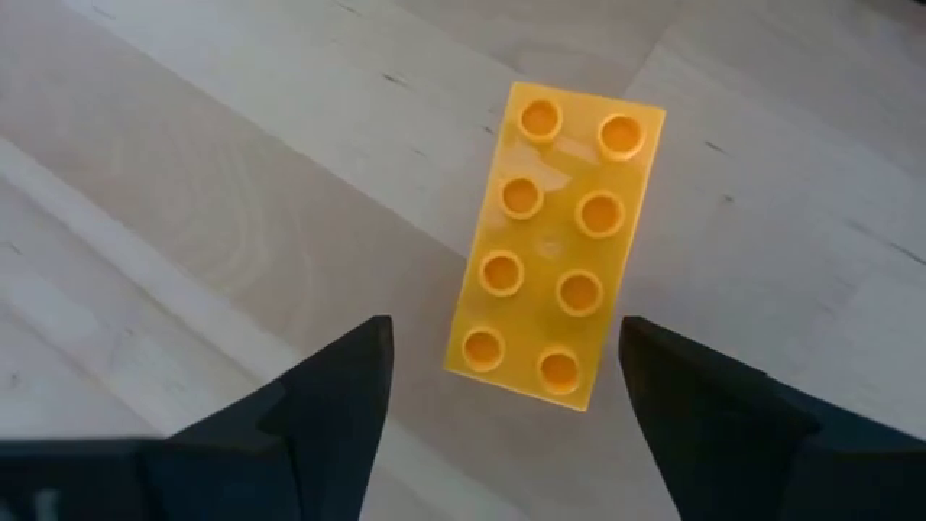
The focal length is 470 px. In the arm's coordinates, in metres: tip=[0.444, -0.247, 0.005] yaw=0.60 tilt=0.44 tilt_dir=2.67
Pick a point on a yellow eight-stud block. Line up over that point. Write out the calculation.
Yellow eight-stud block: at (557, 248)
Spot straight below the gripper: (503, 339)
Gap right in the picture ≈ 0.013 m
Gap up in the picture ≈ 0.020 m
Picture right, in the arm's axes = (cos(yaw), sin(yaw)) = (cos(0.60), sin(0.60)) = (0.825, 0.565)
Picture up, in the arm's axes = (-sin(yaw), cos(yaw)) = (-0.565, 0.825)
Move = gap right × picture right + gap up × picture up = 0.013 × (0.825, 0.565) + 0.020 × (-0.565, 0.825) = (-0.001, 0.024) m
New position = tip + move = (0.444, -0.247) + (-0.001, 0.024) = (0.443, -0.223) m
Length of the move = √((-0.001)² + 0.024²) = 0.024 m
Already lined up (within 0.02 m)? 0.024 ≥ 0.02, so no
